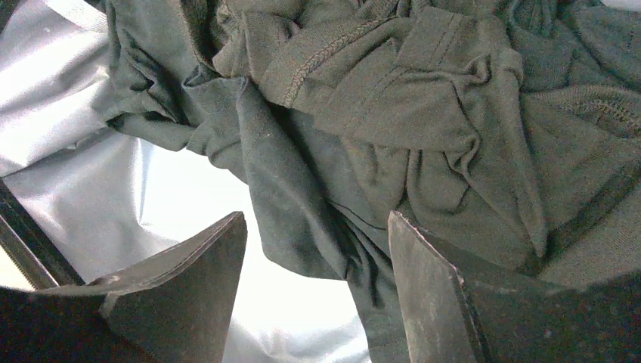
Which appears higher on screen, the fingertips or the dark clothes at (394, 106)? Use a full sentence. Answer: The dark clothes at (394, 106) is higher in the picture.
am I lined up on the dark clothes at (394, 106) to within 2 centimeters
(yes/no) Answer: no
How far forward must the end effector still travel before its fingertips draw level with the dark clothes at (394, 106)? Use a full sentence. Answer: Moving straight along its axis, the tool tip reaches the level of the dark clothes at (394, 106) after 2.4 inches.
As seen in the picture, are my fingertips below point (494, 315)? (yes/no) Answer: No.
